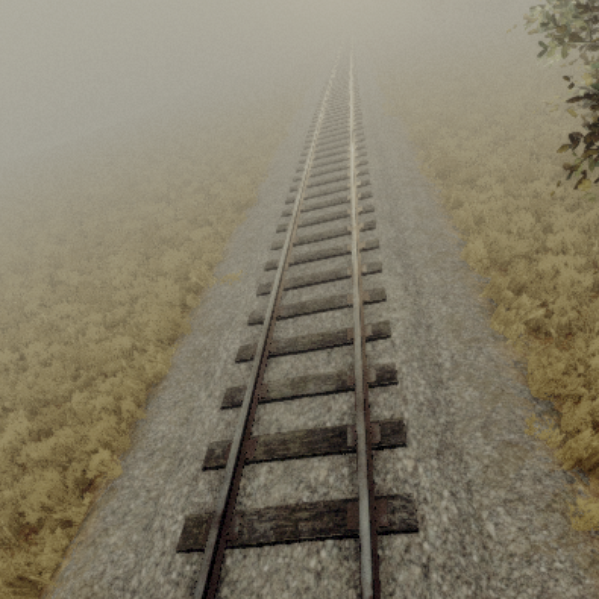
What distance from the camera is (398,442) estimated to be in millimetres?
5442

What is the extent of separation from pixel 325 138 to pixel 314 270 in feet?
40.3

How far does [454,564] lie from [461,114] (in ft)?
61.5

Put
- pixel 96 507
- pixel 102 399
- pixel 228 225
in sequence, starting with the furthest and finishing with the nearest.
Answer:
pixel 228 225 → pixel 102 399 → pixel 96 507

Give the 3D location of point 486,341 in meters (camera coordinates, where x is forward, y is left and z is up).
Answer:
(6.90, -2.66, -0.61)

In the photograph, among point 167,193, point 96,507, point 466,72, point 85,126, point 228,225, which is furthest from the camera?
point 85,126

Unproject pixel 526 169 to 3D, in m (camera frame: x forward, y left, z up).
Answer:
(12.90, -5.99, 3.42)

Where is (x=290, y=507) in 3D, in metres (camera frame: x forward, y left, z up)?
(5.05, 0.09, -2.20)

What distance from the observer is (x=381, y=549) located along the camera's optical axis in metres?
4.45

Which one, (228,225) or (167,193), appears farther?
(167,193)

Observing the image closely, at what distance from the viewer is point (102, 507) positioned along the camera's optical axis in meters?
6.13

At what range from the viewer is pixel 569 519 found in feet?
14.6

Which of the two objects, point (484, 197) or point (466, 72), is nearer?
point (484, 197)

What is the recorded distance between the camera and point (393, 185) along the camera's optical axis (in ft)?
45.0

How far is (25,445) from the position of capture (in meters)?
8.07

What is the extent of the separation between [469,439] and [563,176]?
30.9 ft

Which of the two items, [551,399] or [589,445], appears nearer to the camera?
[589,445]

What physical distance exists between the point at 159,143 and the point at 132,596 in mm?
34545

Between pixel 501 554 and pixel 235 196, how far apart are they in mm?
13417

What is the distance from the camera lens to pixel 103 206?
21.2 metres
